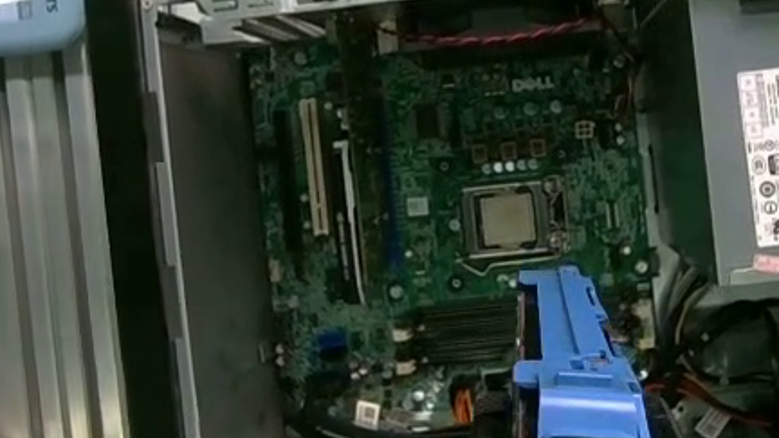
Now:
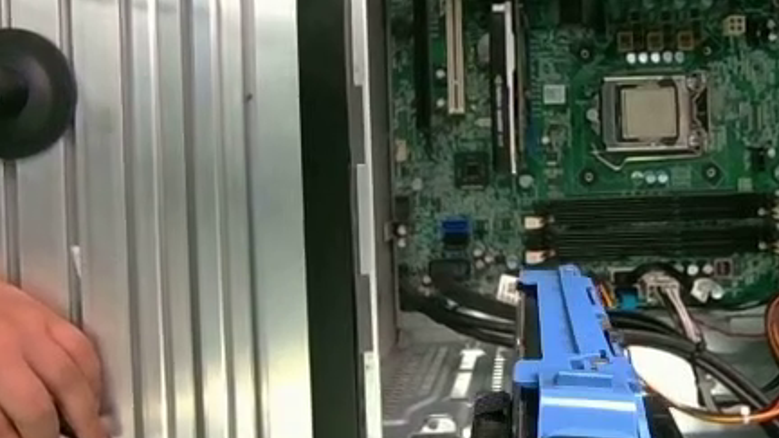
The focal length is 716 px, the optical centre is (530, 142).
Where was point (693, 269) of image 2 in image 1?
hidden
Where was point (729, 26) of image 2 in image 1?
[578, 131]
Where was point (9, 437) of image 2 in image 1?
out of view
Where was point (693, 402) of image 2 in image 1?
out of view
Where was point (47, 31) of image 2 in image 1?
out of view
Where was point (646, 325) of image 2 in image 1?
hidden
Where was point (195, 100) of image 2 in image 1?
[81, 230]
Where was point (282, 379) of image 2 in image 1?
out of view
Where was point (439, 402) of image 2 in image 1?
out of view
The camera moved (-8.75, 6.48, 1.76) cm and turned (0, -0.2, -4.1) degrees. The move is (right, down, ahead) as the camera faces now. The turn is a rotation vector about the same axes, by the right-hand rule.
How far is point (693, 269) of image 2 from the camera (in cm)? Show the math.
Same point in image 1: hidden, so can't triangulate
Depth ≈ 42.4 cm
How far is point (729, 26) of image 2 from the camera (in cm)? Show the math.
Same point in image 1: (578, 131)
Lens distortion: small
With the camera's turn undone = (578, 131) rotated by (0, 0.2, 4.1) degrees = (581, 135)
Parallax in x = 581 − 729 = -148 px
Pixels from centre = 581 − 530 = 51 px
Depth = (focal length × move right − pixels from centre × move ahead) / parallax = (716 × (-8.75) − 51 × 1.76) / (-148) = (-6265 − 89.76) / (-148) = -6354.76 / (-148) = 42.9 cm
